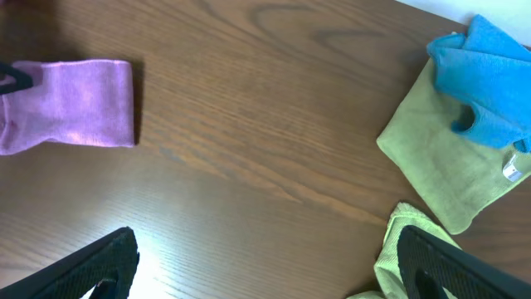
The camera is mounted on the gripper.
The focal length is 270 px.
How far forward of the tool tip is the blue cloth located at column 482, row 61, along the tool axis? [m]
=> Still 0.316 meters.
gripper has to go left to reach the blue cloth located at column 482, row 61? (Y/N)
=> N.
